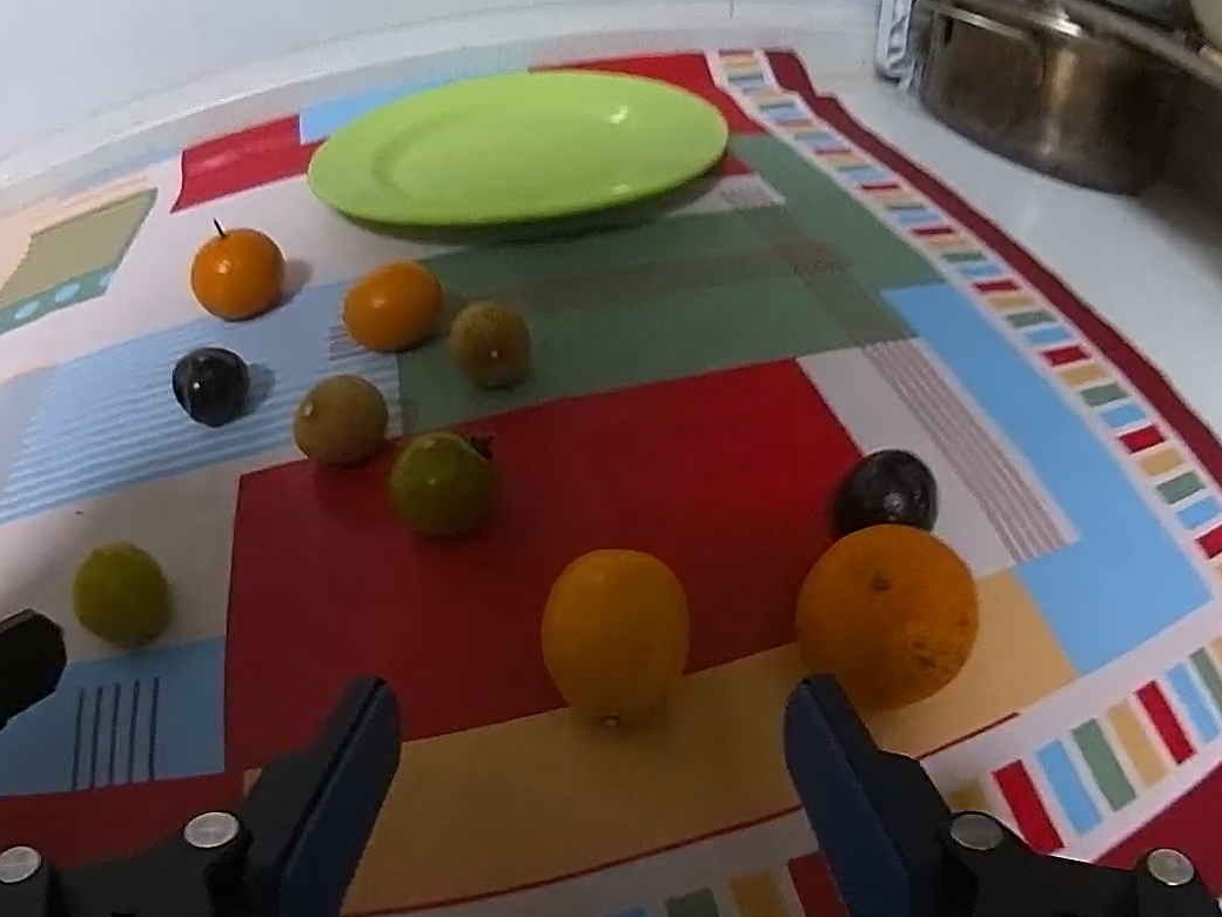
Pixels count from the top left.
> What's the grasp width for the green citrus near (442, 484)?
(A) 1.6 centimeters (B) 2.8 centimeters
(B)
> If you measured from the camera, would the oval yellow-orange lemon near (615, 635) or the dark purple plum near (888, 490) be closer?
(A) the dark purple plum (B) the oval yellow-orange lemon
(B)
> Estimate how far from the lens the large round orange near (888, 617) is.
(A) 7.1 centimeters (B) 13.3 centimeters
(B)
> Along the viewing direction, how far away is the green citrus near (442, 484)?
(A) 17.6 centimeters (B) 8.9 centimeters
(A)
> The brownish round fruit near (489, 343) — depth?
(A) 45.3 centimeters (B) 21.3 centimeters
(B)
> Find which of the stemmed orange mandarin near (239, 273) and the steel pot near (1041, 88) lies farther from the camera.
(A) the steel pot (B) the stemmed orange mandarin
(A)
